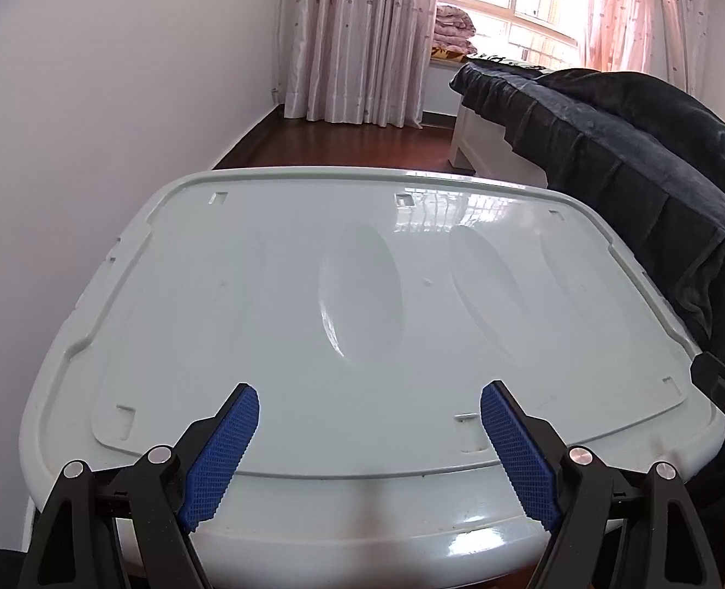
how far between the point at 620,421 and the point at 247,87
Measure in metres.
1.643
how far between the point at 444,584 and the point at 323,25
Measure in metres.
2.087
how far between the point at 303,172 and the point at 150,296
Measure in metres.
0.258
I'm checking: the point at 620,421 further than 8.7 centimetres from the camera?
Yes.
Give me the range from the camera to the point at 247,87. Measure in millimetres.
1243
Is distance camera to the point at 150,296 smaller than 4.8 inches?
No.
